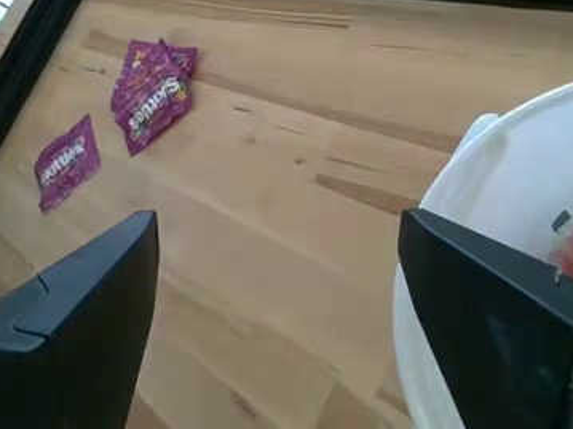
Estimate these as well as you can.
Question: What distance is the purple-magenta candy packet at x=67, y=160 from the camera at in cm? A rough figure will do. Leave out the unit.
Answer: 50

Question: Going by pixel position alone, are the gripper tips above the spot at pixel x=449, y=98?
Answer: no

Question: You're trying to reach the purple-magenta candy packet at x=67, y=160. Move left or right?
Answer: left

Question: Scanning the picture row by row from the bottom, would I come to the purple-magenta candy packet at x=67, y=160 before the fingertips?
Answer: no

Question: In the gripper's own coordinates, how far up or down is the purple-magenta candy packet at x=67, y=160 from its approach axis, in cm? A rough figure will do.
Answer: down 14

